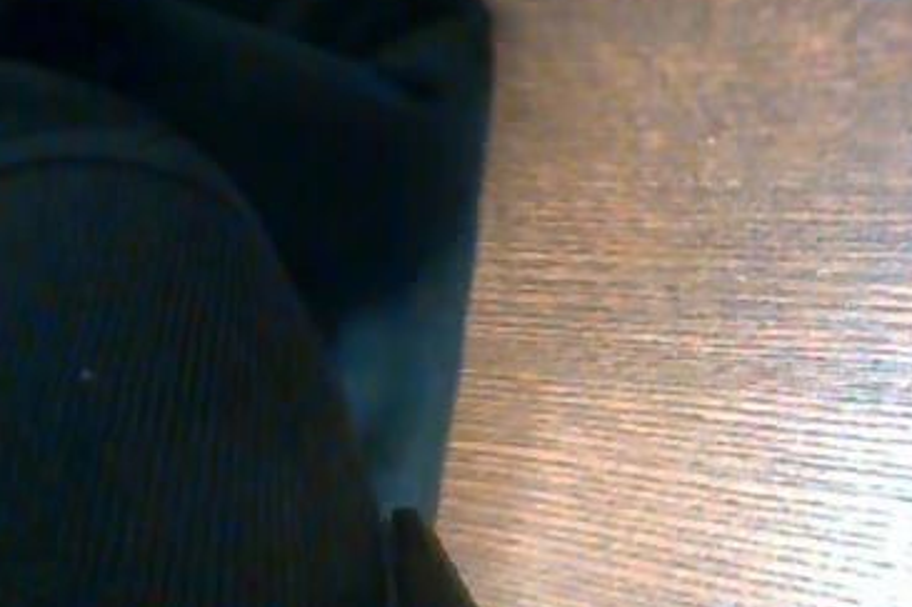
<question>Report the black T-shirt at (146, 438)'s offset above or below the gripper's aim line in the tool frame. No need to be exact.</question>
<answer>Up: 0.02 m.</answer>
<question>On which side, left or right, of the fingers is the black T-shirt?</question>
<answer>Left.</answer>
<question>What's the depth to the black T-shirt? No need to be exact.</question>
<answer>Approximately 0.08 m.</answer>
